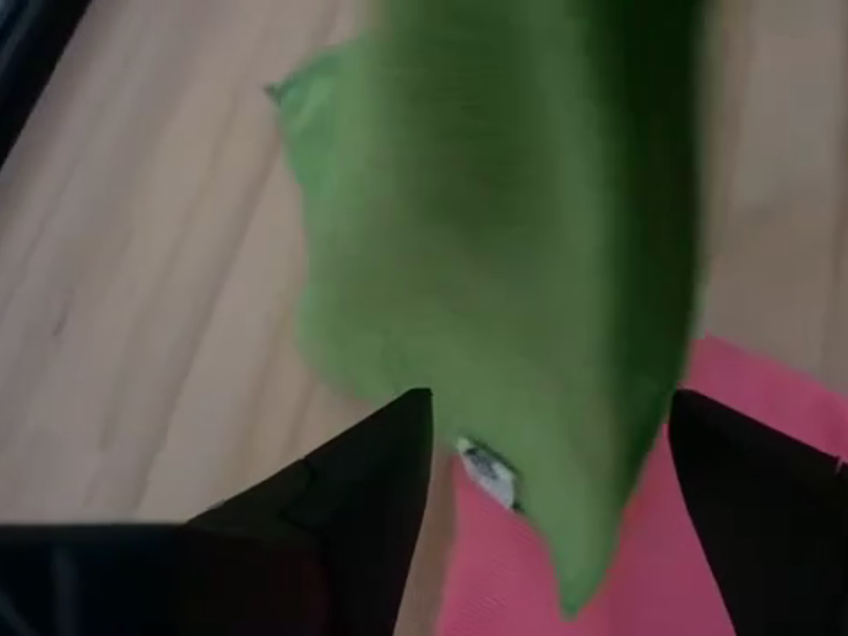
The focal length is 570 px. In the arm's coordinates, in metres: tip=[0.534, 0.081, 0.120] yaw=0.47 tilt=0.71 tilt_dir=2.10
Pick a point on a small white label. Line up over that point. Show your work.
Small white label: at (484, 469)
Going straight down, the gripper lands at: (556, 481)
Error right in the image: about -0.027 m
Error up in the image: about 0.004 m
Image right, in the arm's axes = (cos(yaw), sin(yaw)) = (cos(0.47), sin(0.47)) = (0.892, 0.453)
Image up, in the arm's axes = (-sin(yaw), cos(yaw)) = (-0.453, 0.892)
Move = error right * image right + error up * image up = -0.027 * (0.892, 0.453) + 0.004 * (-0.453, 0.892) = (-0.026, -0.009) m
New position = tip + move = (0.534, 0.081) + (-0.026, -0.009) = (0.508, 0.072) m
Distance to move = sqrt((-0.026)^2 + (-0.009)^2) = 0.028 m
Lined up before moving (within 0.02 m)? 0.028 >= 0.02, so no
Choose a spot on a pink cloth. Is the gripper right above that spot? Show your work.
Pink cloth: at (658, 599)
Going straight down, the gripper lands at: (556, 481)
Error right in the image: about 0.034 m
Error up in the image: about -0.041 m
Image right, in the arm's axes = (cos(yaw), sin(yaw)) = (cos(0.47), sin(0.47)) = (0.892, 0.453)
Image up, in the arm's axes = (-sin(yaw), cos(yaw)) = (-0.453, 0.892)
Move = error right * image right + error up * image up = 0.034 * (0.892, 0.453) + (-0.041) * (-0.453, 0.892) = (0.049, -0.021) m
New position = tip + move = (0.534, 0.081) + (0.049, -0.021) = (0.583, 0.060) m
Distance to move = sqrt(0.049^2 + (-0.021)^2) = 0.053 m
Lined up (within 0.02 m)? 0.053 >= 0.02, so no
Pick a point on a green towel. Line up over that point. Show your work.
Green towel: at (490, 129)
Going straight down, the gripper lands at: (556, 481)
Error right in the image: about -0.021 m
Error up in the image: about 0.117 m
Image right, in the arm's axes = (cos(yaw), sin(yaw)) = (cos(0.47), sin(0.47)) = (0.892, 0.453)
Image up, in the arm's axes = (-sin(yaw), cos(yaw)) = (-0.453, 0.892)
Move = error right * image right + error up * image up = -0.021 * (0.892, 0.453) + 0.117 * (-0.453, 0.892) = (-0.072, 0.095) m
New position = tip + move = (0.534, 0.081) + (-0.072, 0.095) = (0.462, 0.176) m
Distance to move = sqrt((-0.072)^2 + 0.095^2) = 0.119 m
Lined up before moving (within 0.02 m)? 0.119 >= 0.02, so no
